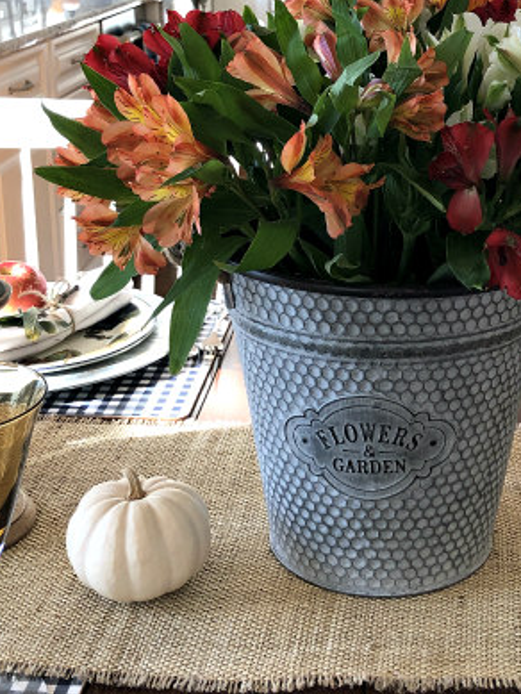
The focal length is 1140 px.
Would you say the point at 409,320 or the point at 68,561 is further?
the point at 68,561

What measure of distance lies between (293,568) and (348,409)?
0.15 m

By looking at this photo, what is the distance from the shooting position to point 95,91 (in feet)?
2.29

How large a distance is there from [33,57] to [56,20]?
243 mm

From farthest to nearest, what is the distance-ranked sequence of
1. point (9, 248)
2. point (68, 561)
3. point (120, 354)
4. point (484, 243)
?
1. point (9, 248)
2. point (120, 354)
3. point (68, 561)
4. point (484, 243)

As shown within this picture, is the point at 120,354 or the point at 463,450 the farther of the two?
the point at 120,354

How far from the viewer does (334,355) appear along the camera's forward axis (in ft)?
2.27

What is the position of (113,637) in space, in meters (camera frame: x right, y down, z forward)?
(-0.09, 0.18, 0.75)

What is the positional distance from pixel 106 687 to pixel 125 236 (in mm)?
269

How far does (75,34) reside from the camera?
3352mm

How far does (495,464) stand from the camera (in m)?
0.76

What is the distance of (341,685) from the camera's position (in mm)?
701

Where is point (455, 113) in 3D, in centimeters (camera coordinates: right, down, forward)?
(11, -14, 65)

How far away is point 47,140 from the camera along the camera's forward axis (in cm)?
162

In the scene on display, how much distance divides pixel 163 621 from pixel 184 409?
1.03 ft

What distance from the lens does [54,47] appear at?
3170 mm

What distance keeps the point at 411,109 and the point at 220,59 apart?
153mm

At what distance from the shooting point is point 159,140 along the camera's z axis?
0.61m

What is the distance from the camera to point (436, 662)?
2.33ft

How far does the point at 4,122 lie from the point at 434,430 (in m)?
1.11

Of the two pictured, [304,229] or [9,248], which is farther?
[9,248]

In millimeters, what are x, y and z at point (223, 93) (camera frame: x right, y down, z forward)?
(-20, -136, 609)

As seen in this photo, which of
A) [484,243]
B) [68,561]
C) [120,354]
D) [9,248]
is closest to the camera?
[484,243]
